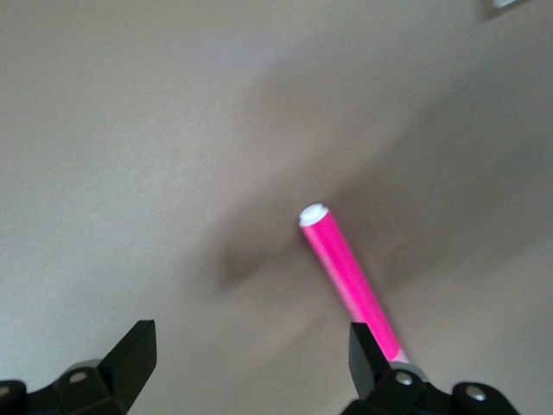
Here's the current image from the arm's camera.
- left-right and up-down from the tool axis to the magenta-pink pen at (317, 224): right: 3 centimeters; up: 5 centimeters
